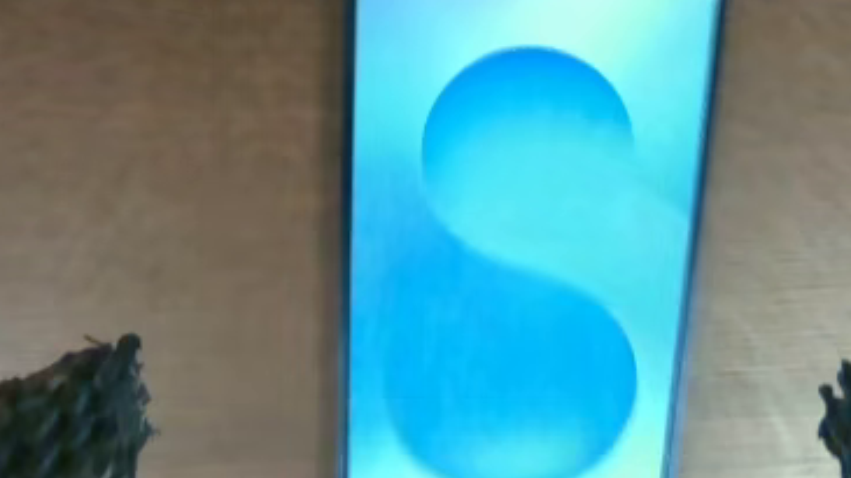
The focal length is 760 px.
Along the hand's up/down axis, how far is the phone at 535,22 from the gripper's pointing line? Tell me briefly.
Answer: Roughly 25 mm up.
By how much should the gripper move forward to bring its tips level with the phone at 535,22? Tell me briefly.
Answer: The phone at 535,22: 74 mm.
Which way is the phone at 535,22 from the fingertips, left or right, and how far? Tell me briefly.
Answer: 7 mm right or so.
